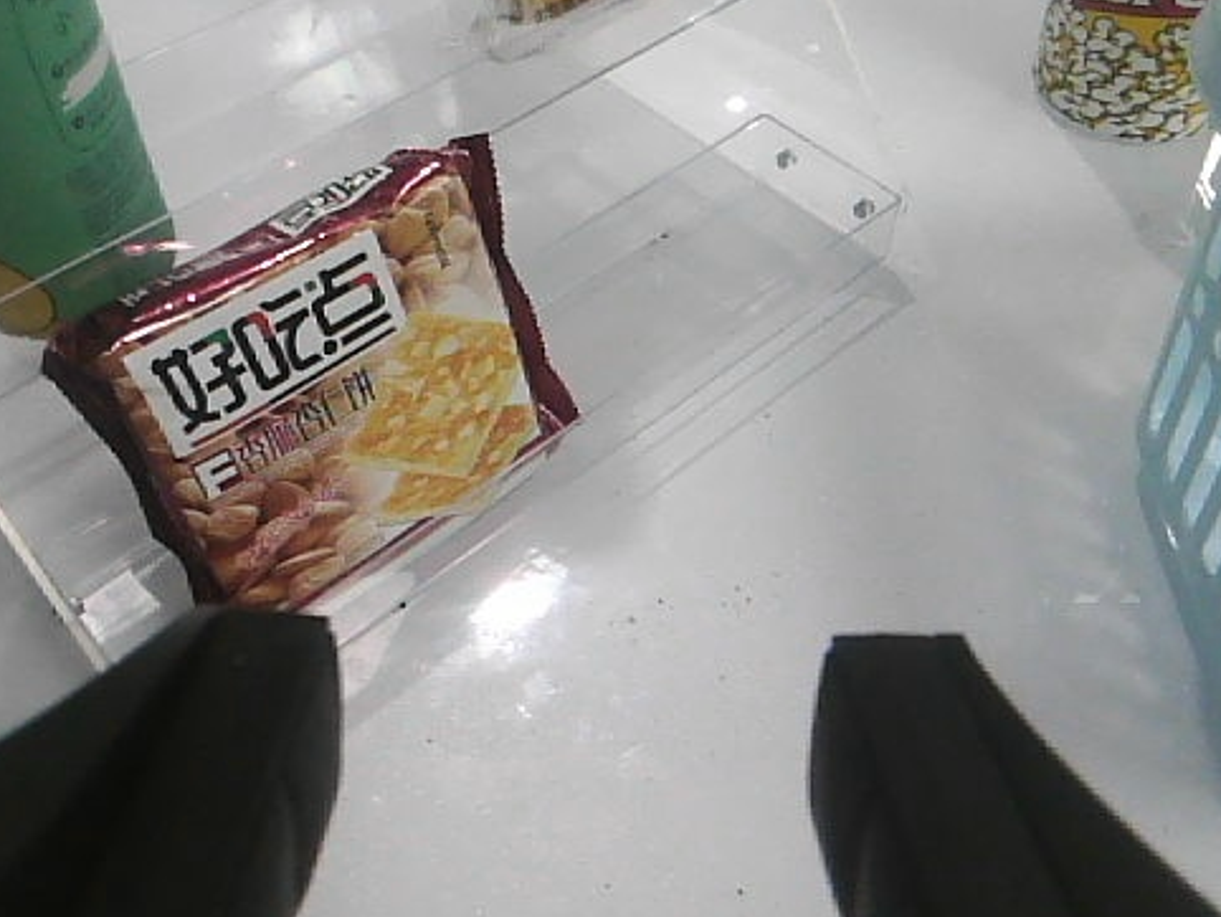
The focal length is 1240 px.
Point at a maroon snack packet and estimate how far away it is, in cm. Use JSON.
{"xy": [325, 388], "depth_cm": 37.2}
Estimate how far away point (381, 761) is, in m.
0.39
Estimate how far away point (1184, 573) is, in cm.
41.7
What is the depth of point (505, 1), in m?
0.43
